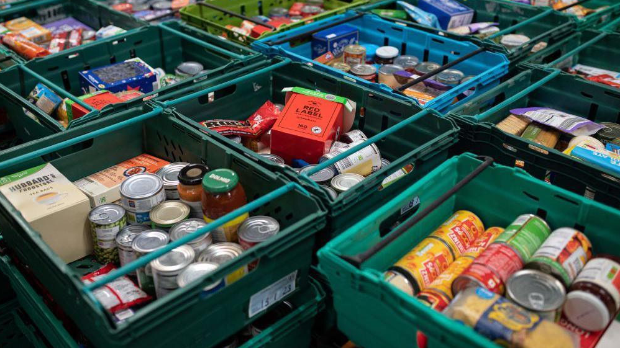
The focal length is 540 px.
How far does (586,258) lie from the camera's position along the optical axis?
5.67 ft

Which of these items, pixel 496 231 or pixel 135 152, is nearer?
pixel 496 231

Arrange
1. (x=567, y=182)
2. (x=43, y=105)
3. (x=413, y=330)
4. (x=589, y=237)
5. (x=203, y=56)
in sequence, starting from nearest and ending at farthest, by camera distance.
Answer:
(x=413, y=330), (x=589, y=237), (x=567, y=182), (x=43, y=105), (x=203, y=56)

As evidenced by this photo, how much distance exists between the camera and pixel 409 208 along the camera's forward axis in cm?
210

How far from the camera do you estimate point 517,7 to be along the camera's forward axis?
155 inches

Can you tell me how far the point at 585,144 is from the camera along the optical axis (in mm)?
2369

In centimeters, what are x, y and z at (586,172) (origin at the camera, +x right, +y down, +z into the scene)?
(109, 0, 213)

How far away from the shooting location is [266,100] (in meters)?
3.09

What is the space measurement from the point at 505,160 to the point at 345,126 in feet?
2.53

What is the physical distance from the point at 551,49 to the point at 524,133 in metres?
1.00

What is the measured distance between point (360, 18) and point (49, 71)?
2.04m

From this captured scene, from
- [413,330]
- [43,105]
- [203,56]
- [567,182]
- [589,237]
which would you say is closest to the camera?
[413,330]

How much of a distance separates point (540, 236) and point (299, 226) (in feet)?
2.67

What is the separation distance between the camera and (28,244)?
69.5 inches

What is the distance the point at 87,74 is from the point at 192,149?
1134 millimetres

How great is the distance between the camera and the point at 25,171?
212 cm

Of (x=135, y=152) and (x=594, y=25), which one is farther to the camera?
(x=594, y=25)

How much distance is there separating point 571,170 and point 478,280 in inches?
33.9

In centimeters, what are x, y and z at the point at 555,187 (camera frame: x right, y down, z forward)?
(87, 5, 190)

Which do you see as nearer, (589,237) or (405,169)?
(589,237)

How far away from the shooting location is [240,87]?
2908 mm

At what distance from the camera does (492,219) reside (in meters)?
2.08

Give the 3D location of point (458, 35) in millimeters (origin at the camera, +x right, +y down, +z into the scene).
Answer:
(919, -855, 3335)
